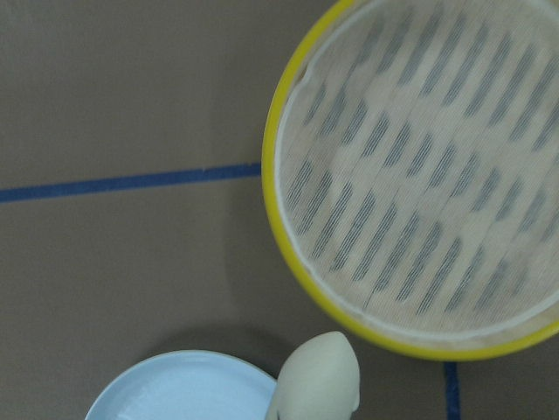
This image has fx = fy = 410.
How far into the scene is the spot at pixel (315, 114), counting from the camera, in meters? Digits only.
0.257

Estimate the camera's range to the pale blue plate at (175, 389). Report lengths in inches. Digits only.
11.4

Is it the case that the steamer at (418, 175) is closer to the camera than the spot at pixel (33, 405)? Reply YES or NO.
YES

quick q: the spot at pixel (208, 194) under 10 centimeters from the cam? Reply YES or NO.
NO

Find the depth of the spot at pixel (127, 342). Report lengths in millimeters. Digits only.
302

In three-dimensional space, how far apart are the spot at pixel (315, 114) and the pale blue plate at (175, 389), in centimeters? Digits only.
21.6

